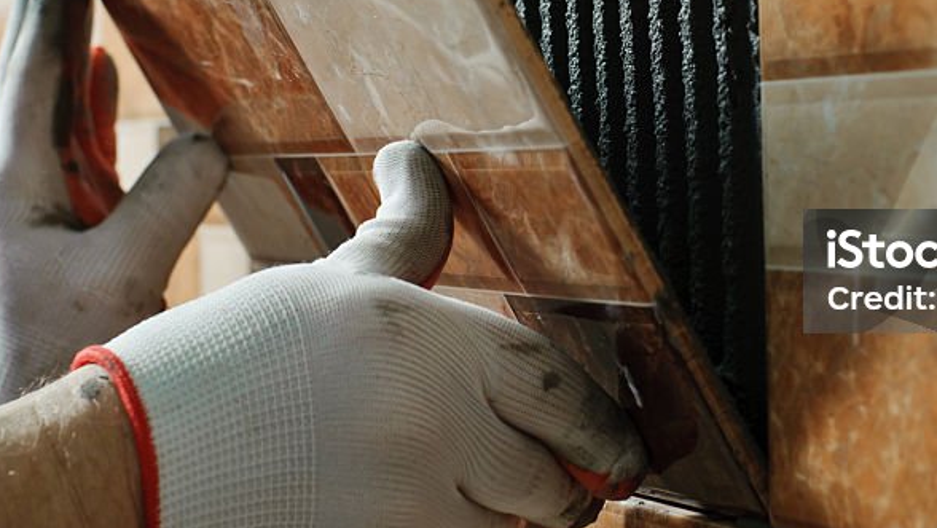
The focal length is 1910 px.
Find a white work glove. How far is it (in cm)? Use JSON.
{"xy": [348, 433], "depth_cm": 53.1}
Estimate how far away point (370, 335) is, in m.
0.538
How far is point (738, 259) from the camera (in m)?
0.573
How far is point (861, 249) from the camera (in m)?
0.520
